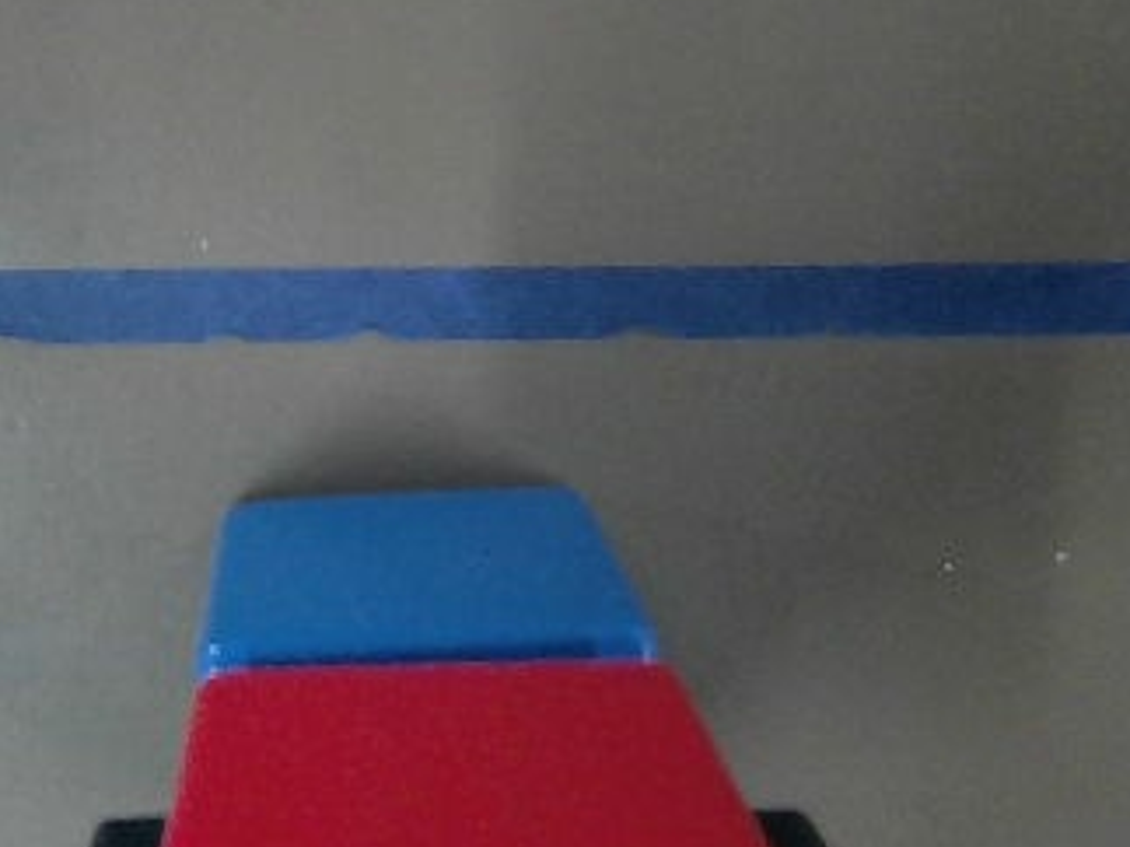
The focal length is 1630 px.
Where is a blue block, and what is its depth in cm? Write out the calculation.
Position in the image: (418, 575)
Edges: (215, 588), (621, 572)
Span in the image = √((621 − 215)² + (588 − 572)²) = 406 px
True span ≈ 4.7 cm
Depth = focal length × true span ÷ span in the image = 1630 × 4.7 ÷ 406 = 18.9 cm
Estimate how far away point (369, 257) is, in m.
0.214
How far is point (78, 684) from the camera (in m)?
0.226
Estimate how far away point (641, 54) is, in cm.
20.8
